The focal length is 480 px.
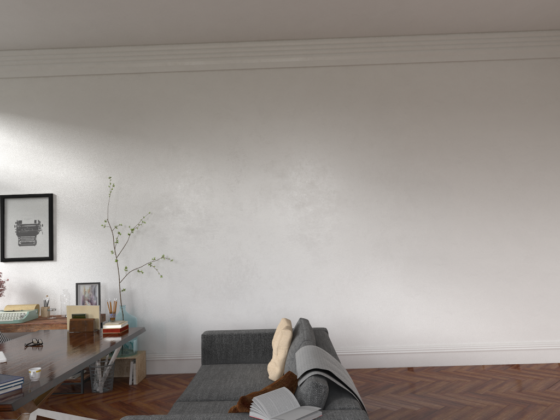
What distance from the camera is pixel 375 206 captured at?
585cm

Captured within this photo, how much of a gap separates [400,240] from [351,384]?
323cm

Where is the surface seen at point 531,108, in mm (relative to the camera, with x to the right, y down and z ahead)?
(3048, -1359, 5881)

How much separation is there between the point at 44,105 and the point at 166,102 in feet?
4.95

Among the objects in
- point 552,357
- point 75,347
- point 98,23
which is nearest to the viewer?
point 75,347

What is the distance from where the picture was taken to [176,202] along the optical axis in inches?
232

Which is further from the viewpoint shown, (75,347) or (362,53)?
(362,53)

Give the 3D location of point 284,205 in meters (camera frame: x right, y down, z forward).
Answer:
(0.06, -0.18, 5.86)

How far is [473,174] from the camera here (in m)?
5.85

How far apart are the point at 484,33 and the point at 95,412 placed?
19.7 ft

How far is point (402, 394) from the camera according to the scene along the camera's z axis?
470 cm

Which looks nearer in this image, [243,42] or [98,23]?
[98,23]

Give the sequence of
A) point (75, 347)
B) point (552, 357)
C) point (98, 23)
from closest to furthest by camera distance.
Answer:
1. point (75, 347)
2. point (98, 23)
3. point (552, 357)

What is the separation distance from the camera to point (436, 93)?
5906 millimetres

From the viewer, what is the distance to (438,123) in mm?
5887

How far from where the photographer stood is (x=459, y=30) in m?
5.85

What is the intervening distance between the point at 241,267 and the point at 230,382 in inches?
81.2

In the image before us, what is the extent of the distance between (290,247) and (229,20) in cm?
268

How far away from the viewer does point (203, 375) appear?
4.19 metres

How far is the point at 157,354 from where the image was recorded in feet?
19.0

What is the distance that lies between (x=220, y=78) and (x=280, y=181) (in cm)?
147

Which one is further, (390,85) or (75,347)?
(390,85)

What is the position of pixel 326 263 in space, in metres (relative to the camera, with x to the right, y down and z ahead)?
(0.56, 0.52, 5.82)
